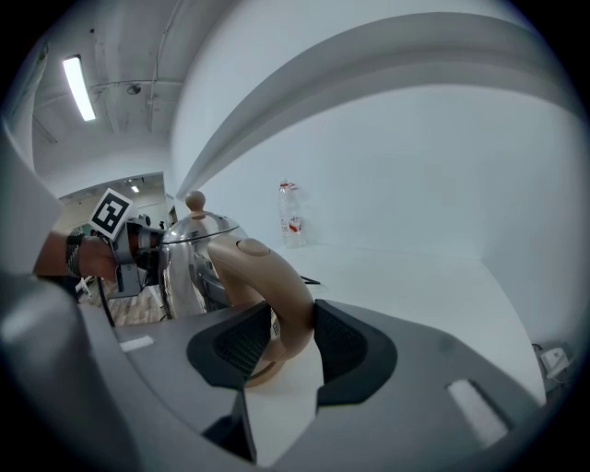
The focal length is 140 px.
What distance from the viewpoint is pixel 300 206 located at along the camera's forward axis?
648 millimetres

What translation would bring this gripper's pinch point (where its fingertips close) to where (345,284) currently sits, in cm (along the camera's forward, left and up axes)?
(25.3, -14.3, -8.4)

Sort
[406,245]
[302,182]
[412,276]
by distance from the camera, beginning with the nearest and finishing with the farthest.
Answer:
[412,276] < [406,245] < [302,182]

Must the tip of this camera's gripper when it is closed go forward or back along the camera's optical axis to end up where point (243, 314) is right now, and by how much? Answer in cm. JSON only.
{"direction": "back", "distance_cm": 3.4}

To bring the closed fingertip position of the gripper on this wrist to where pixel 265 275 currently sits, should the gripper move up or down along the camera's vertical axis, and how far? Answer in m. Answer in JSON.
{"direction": "up", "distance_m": 0.027}

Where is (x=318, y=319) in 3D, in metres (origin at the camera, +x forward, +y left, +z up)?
(0.089, -0.016, -0.060)

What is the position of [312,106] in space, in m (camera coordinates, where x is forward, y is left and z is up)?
(0.455, -0.068, 0.533)

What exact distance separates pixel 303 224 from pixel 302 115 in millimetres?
497

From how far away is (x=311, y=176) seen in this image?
0.569m

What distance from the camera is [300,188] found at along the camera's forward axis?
61.9cm

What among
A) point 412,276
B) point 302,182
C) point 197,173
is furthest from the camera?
point 197,173

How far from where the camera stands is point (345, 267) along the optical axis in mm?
431

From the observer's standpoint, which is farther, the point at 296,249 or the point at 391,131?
the point at 296,249

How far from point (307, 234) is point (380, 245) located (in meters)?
0.330

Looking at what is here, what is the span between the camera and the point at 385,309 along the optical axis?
0.251 metres

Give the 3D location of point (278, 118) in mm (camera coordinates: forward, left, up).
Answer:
(567, 83, 574)

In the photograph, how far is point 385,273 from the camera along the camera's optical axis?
0.357m

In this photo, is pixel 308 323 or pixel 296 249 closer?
pixel 308 323

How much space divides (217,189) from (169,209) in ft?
10.321

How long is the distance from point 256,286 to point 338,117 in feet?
1.981

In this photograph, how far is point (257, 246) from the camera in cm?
9.6

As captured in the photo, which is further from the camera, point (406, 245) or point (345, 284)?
point (406, 245)

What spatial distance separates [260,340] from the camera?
0.080 meters

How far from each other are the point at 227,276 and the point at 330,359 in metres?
0.093

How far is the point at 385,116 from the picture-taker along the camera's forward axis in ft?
1.063

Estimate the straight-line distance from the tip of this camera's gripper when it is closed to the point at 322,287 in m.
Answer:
0.292

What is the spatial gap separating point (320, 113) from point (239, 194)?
740 mm
